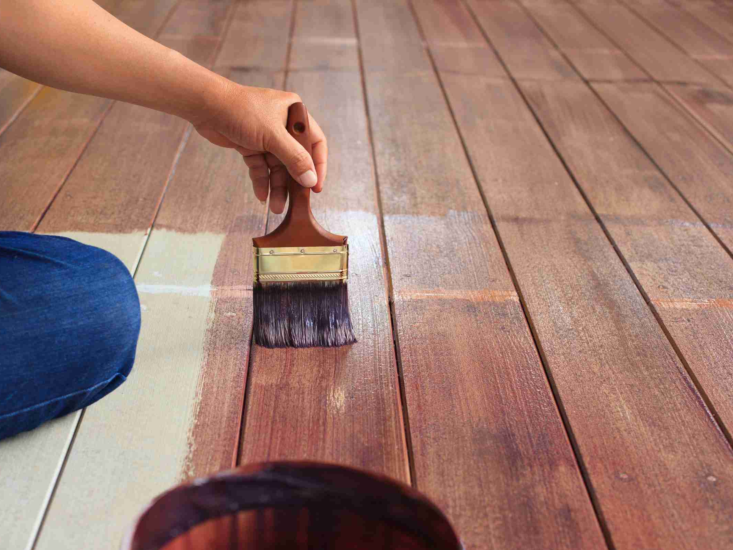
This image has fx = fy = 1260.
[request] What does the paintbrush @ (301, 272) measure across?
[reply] 3.0 inches
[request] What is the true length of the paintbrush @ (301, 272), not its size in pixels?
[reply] Maybe 7.8 inches.
